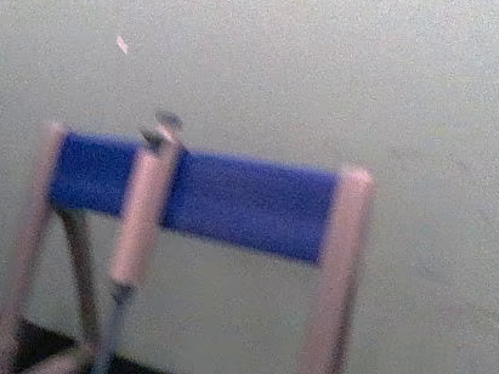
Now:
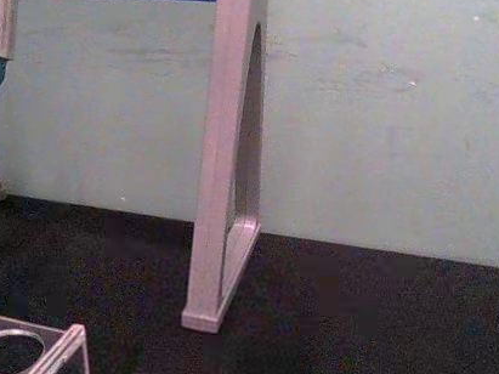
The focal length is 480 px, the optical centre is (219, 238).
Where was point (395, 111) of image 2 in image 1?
[477, 345]
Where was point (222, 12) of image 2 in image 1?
[323, 279]
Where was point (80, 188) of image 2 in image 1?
[170, 359]
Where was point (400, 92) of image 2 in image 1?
[482, 330]
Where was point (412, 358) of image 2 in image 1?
out of view
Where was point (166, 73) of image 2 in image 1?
[263, 277]
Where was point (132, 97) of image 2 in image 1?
[230, 291]
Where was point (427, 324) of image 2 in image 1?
out of view
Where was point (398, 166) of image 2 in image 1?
out of view
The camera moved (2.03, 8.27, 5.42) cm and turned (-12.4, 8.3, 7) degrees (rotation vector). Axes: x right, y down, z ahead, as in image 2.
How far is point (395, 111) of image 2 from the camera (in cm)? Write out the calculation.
Same point in image 1: (477, 345)
Lens distortion: small
Corrected for the turn = (477, 345) rotated by (12.4, -8.3, -7) degrees = (394, 211)
Disparity in y = 211 - 111 = 100 px
Pixels from centre = 211 - 238 = -27 px
Depth = (focal length * move down - pixels from centre * move ahead) / disparity = (480 * 8.27 - (-27) * 5.42) / 100 = (3969.6 - (-146.34)) / 100 = 4115.94 / 100 = 41.2 cm
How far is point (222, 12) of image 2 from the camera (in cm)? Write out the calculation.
Same point in image 1: (323, 279)
Lens distortion: small
Corrected for the turn = (323, 279) rotated by (12.4, -8.3, -7) degrees = (250, 166)
Disparity in y = 166 - 12 = 154 px
Pixels from centre = 166 - 238 = -72 px
Depth = (focal length * move down - pixels from centre * move ahead) / disparity = (480 * 8.27 - (-72) * 5.42) / 154 = (3969.6 - (-390.24)) / 154 = 4359.84 / 154 = 28.3 cm
